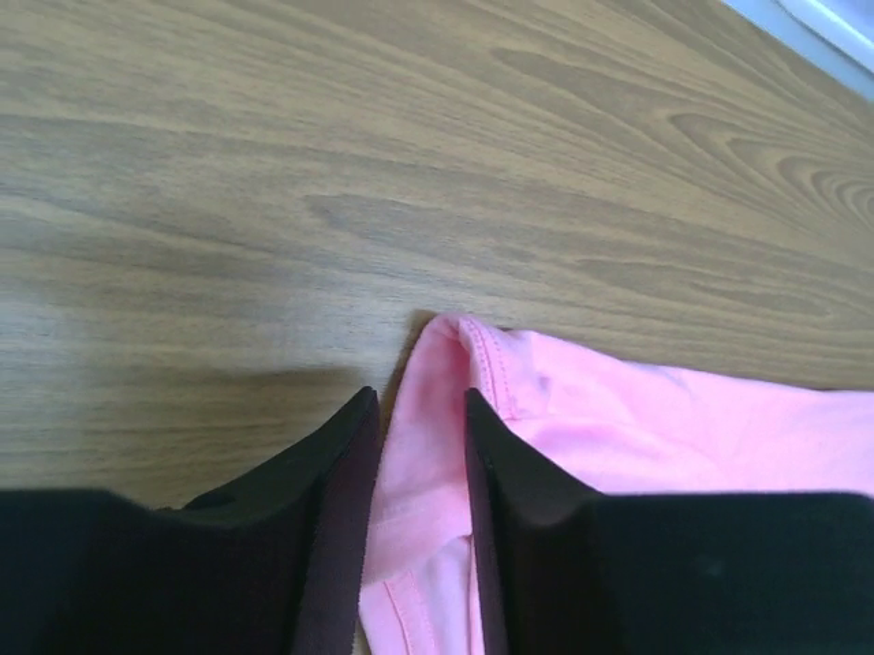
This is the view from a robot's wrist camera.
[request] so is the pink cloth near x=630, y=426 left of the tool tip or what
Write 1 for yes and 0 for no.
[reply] 0
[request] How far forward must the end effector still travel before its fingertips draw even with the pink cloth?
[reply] 3.3 cm or so.
